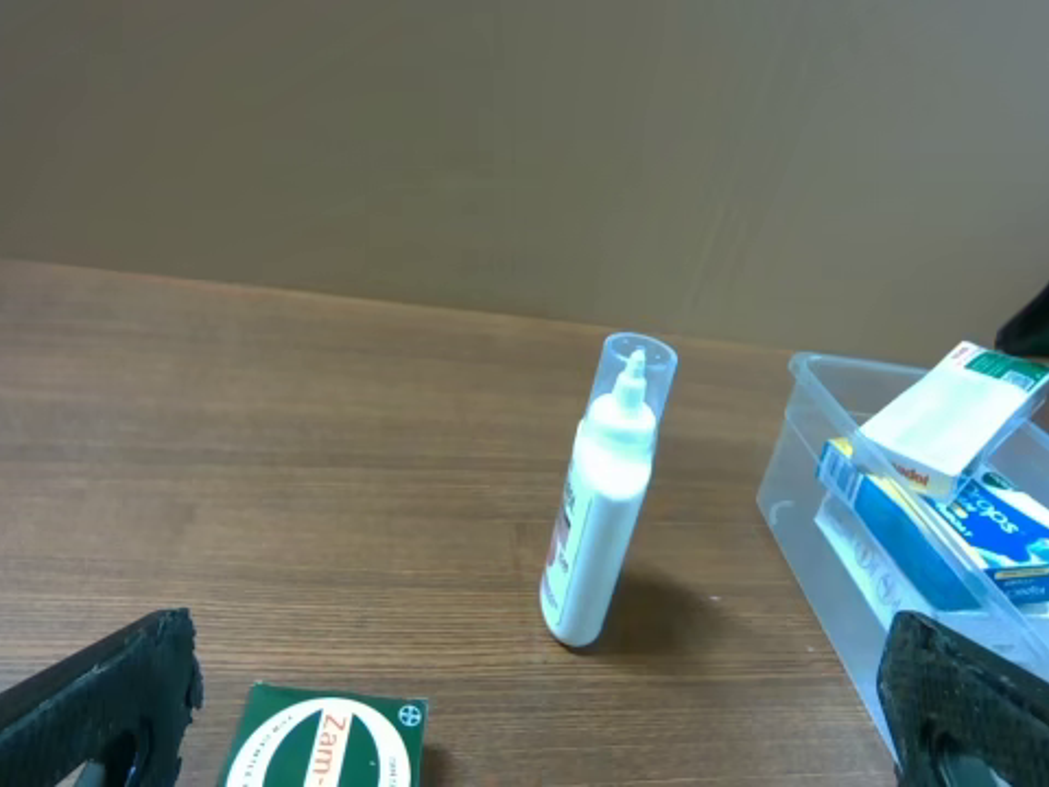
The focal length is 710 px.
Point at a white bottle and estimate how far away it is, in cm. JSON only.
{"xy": [617, 433], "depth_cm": 27.5}
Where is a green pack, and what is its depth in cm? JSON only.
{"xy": [320, 739], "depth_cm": 22.7}
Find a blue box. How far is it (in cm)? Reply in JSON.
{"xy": [1034, 556], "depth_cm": 31.3}
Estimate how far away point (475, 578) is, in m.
0.340
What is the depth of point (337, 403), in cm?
44.7
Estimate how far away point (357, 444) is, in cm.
41.4
